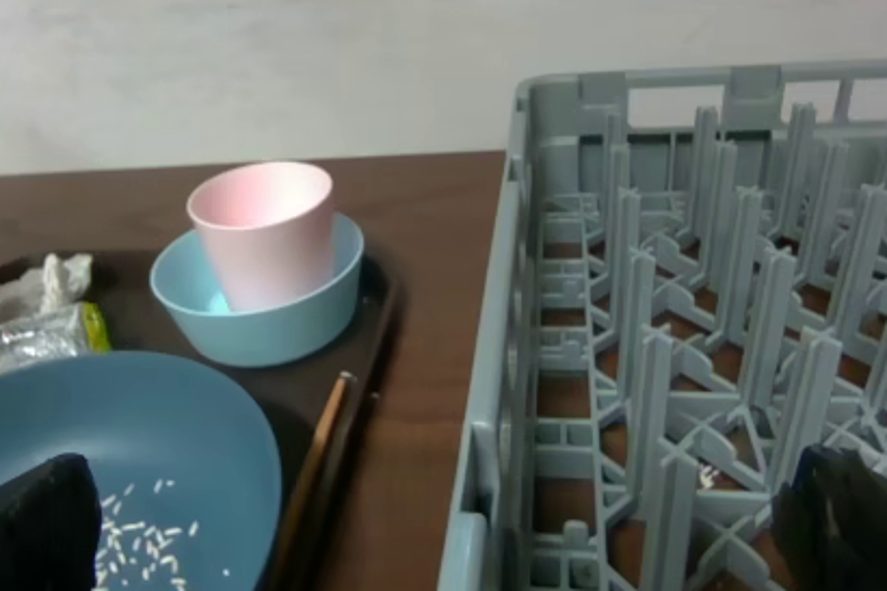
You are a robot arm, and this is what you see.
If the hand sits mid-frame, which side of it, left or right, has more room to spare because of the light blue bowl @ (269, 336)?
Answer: right
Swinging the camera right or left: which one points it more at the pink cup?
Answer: left
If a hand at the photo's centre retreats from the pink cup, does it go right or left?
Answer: right
